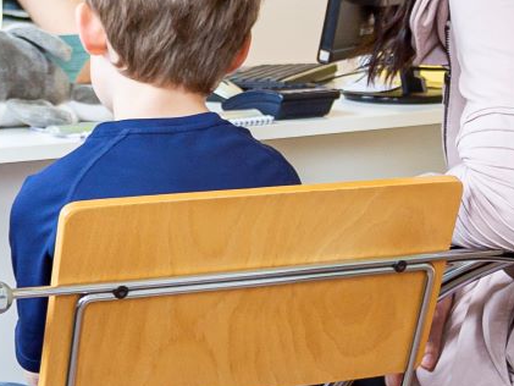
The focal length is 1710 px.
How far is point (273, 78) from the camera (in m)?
2.436
